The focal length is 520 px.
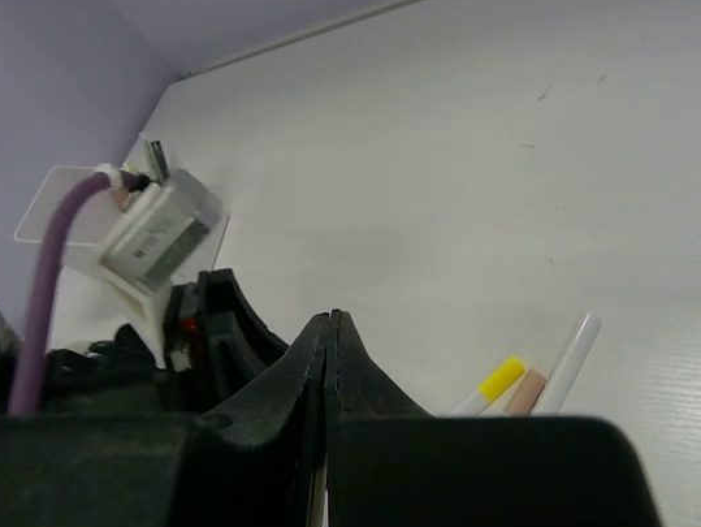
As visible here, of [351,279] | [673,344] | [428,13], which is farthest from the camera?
[428,13]

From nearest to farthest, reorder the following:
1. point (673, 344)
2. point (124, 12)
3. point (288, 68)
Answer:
point (673, 344), point (288, 68), point (124, 12)

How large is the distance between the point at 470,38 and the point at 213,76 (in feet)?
1.452

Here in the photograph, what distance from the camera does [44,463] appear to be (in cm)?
3.2

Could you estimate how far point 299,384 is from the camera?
0.304 ft

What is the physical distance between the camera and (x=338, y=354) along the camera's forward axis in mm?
110

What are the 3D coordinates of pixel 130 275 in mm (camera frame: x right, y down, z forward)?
(-82, 4, 191)

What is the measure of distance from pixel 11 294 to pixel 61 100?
0.289 metres

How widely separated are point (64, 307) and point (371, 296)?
1.539 feet

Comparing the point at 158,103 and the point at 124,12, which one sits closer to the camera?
the point at 124,12

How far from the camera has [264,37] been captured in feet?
2.502

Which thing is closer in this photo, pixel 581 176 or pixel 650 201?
pixel 650 201

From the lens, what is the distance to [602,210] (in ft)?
1.107

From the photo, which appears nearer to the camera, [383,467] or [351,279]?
[383,467]

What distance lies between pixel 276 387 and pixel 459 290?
0.286 meters

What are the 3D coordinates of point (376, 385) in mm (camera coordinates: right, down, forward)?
(5, 22, 93)

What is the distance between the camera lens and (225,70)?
0.775 metres

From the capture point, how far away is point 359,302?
16.01 inches

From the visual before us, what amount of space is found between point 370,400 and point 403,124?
436 millimetres

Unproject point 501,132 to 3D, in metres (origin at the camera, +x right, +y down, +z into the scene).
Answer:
(0.124, -0.108, 0.419)

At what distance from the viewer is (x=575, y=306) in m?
0.315

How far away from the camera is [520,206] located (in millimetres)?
373

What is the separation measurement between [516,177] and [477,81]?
12.7 cm
